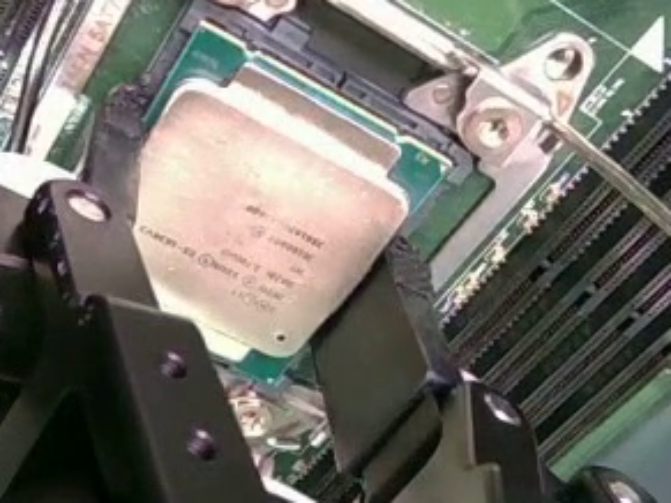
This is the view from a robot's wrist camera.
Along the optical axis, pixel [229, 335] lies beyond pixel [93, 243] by 5.5 centimeters.
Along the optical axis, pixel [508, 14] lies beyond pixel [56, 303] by 4.5 centimeters.
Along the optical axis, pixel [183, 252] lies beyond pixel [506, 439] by 3.3 centimeters.
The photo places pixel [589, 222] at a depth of 15.9 centimeters.
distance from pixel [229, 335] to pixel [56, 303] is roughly 6.3 centimeters
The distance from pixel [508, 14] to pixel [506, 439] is 6.4 centimeters.
